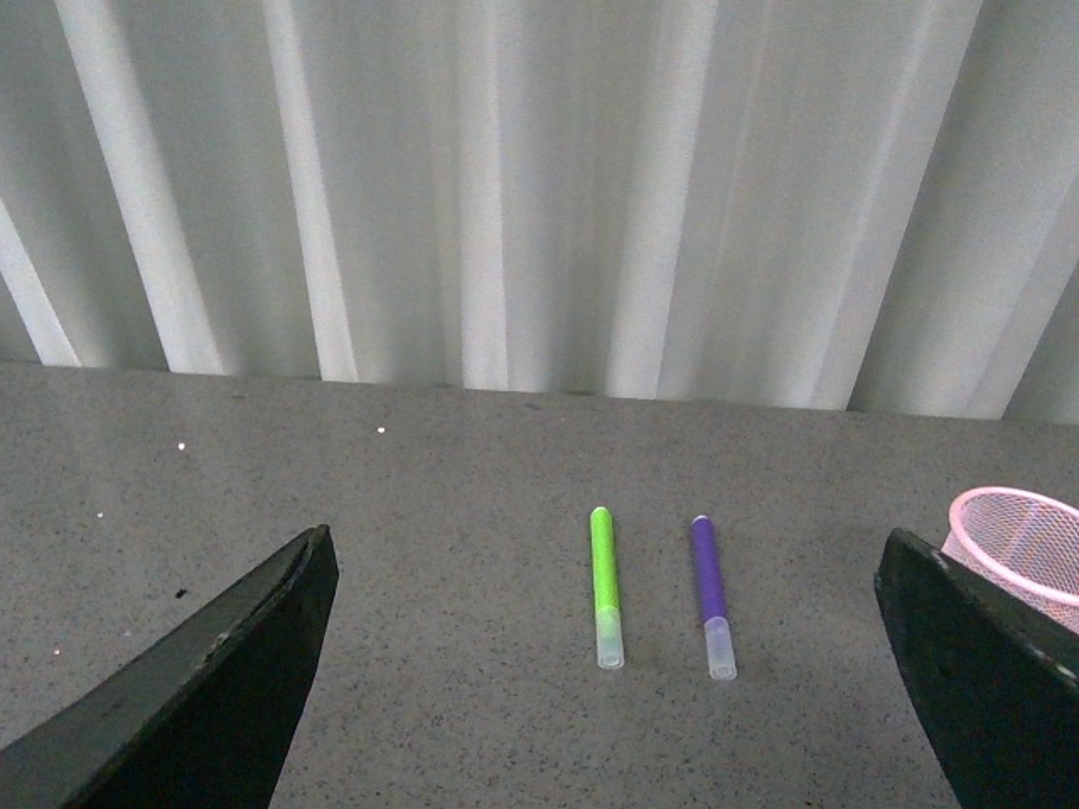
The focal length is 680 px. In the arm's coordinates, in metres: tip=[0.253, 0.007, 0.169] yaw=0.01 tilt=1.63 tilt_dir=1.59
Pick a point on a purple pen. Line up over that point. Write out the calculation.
Purple pen: pixel (713, 605)
Spot straight below the gripper: below the picture
Error right in the picture ≈ 0.110 m
Error up in the picture ≈ 0.252 m
Picture right, in the arm's axes = (cos(yaw), sin(yaw)) = (cos(0.01), sin(0.01)) = (1.000, 0.010)
Picture up, in the arm's axes = (-sin(yaw), cos(yaw)) = (-0.010, 1.000)
Move = error right × picture right + error up × picture up = 0.110 × (1.000, 0.010) + 0.252 × (-0.010, 1.000) = (0.107, 0.253) m
Target = tip + move = (0.253, 0.007) + (0.107, 0.253) = (0.360, 0.260) m
Distance to move = √(0.107² + 0.253²) = 0.275 m
Lined up to begin with (within 0.02 m)? 0.275 ≥ 0.02, so no
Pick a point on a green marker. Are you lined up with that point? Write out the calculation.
Green marker: pixel (604, 577)
Spot straight below the gripper: below the picture
Error right in the picture ≈ 0.041 m
Error up in the picture ≈ 0.275 m
Picture right, in the arm's axes = (cos(yaw), sin(yaw)) = (cos(0.01), sin(0.01)) = (1.000, 0.010)
Picture up, in the arm's axes = (-sin(yaw), cos(yaw)) = (-0.010, 1.000)
Move = error right × picture right + error up × picture up = 0.041 × (1.000, 0.010) + 0.275 × (-0.010, 1.000) = (0.038, 0.275) m
Target = tip + move = (0.253, 0.007) + (0.038, 0.275) = (0.291, 0.282) m
Distance to move = √(0.038² + 0.275²) = 0.278 m
Lined up (within 0.02 m)? 0.278 ≥ 0.02, so no
